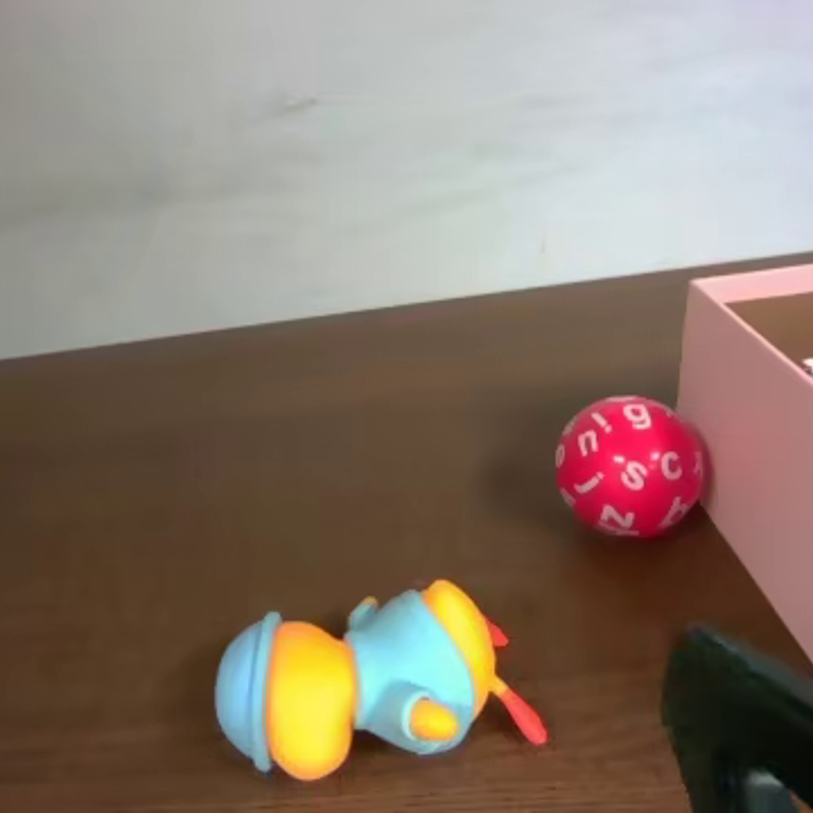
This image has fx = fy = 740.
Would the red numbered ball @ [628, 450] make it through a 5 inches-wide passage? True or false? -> true
